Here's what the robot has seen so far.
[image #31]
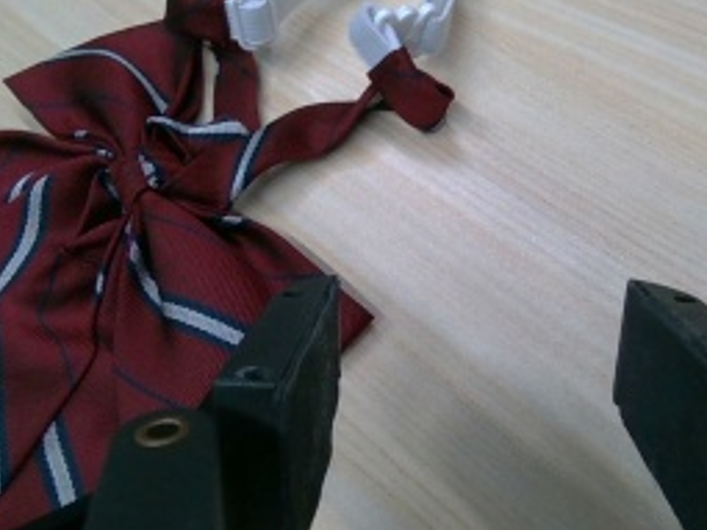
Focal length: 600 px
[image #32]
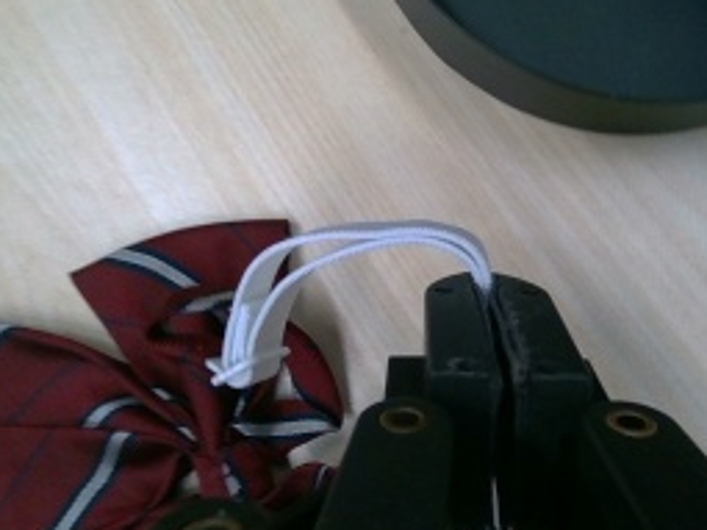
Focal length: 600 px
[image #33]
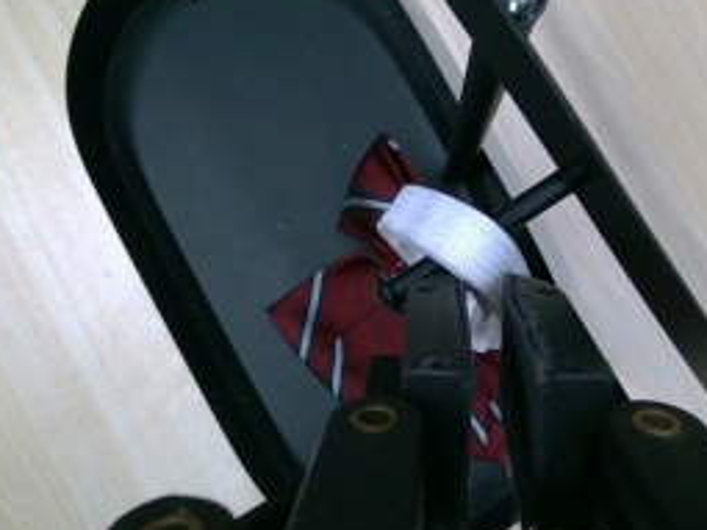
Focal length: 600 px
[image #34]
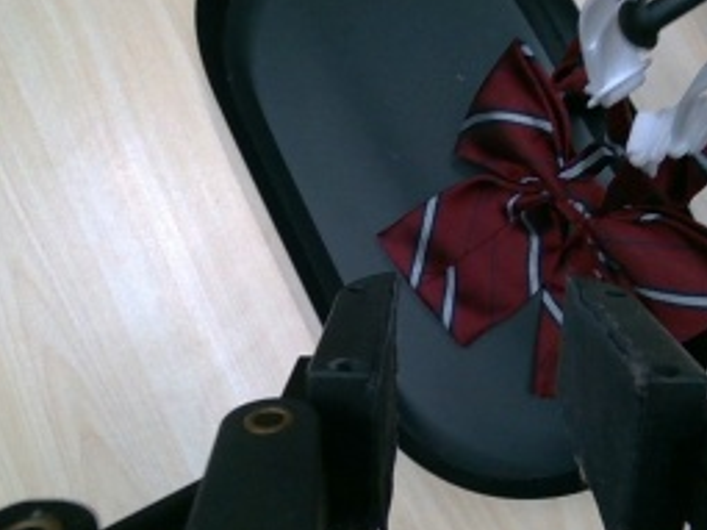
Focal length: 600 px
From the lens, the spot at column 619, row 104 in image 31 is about 14.9 cm away.
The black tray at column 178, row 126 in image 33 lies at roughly 29.9 cm from the camera.
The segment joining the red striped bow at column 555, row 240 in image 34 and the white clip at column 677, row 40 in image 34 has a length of 11.9 cm.
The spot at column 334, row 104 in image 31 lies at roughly 16.1 cm from the camera.
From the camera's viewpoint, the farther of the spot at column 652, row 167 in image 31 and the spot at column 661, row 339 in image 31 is the spot at column 652, row 167 in image 31.
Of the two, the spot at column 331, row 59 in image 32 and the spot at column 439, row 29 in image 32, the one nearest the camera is the spot at column 439, row 29 in image 32.
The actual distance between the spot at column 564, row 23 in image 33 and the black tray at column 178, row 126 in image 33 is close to 19.3 cm.
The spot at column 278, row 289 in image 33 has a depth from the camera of 29.0 cm.
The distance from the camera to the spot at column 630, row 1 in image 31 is 16.2 cm.
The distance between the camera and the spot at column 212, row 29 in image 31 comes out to 17.4 cm.
